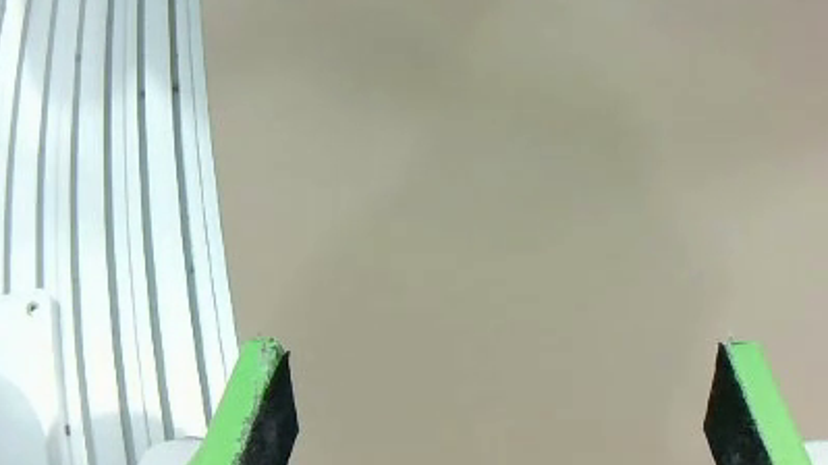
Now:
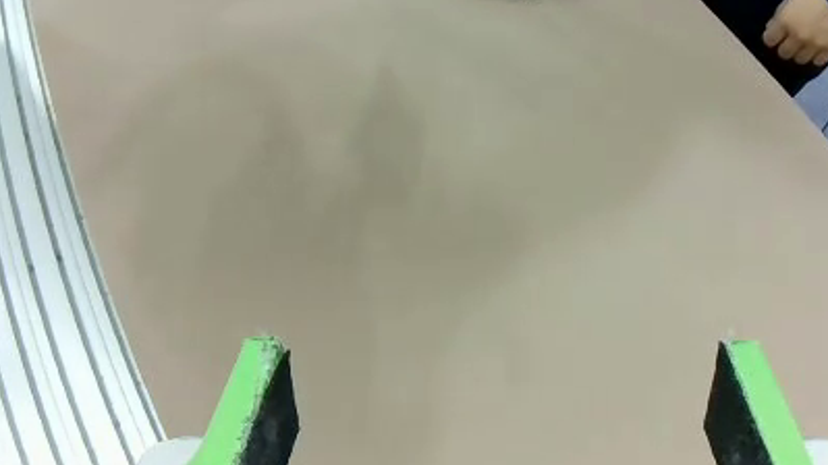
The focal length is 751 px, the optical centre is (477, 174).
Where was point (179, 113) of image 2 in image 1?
out of view
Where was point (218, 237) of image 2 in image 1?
[345, 65]
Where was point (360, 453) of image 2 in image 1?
[449, 335]
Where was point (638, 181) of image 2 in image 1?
out of view
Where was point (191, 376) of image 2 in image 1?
[274, 205]
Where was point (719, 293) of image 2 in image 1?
out of view
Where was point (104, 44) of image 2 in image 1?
out of view
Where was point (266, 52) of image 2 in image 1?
out of view
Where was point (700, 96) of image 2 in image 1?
out of view
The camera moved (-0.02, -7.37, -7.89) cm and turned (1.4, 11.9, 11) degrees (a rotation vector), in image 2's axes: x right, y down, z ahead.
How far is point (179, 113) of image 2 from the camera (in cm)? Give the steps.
Match in image 1: out of view, so can't triangulate
Depth by eye: about 54.5 cm
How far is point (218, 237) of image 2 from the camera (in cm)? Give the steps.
Match in image 1: (345, 65)
Lens distortion: too large to triangulate
Depth by eye: about 49.5 cm
